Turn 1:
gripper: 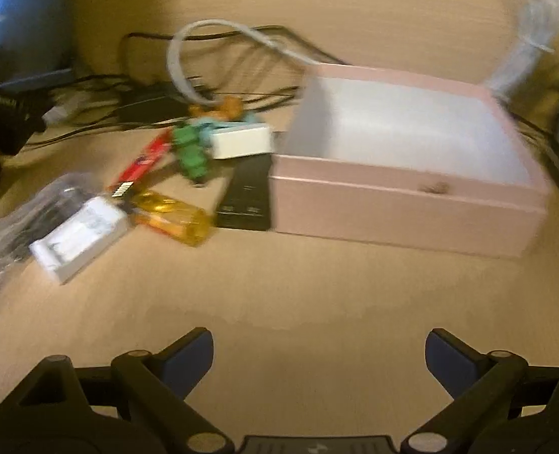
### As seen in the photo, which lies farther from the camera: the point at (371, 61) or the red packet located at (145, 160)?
the point at (371, 61)

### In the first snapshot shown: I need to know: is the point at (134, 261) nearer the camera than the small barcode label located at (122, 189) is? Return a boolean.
true

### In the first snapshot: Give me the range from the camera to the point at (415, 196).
23.8 centimetres

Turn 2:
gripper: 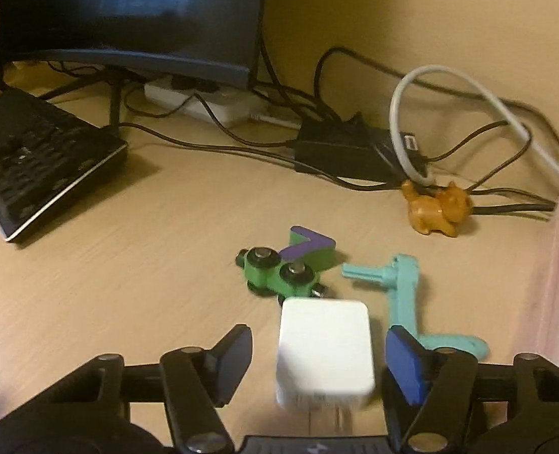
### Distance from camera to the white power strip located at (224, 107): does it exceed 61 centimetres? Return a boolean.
false

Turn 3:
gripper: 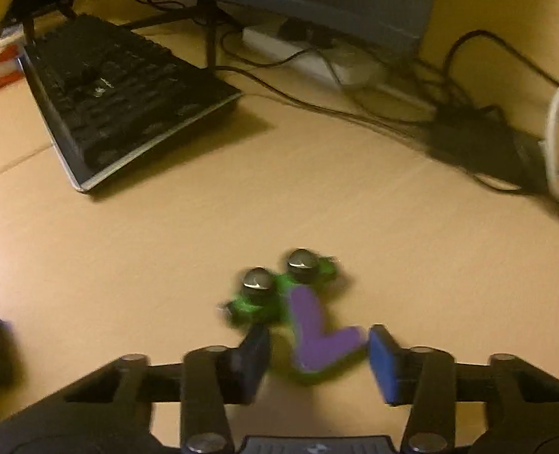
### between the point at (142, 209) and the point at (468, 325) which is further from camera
the point at (142, 209)

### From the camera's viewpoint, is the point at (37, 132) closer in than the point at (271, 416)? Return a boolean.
false

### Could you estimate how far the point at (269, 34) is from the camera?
40.9 centimetres

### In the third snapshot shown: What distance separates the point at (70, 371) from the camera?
15.3 centimetres

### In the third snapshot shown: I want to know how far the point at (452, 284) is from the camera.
19.8 centimetres

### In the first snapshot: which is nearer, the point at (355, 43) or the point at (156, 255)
the point at (156, 255)

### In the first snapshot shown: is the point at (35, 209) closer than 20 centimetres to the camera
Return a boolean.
false

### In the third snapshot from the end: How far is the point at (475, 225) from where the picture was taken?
24.0 centimetres

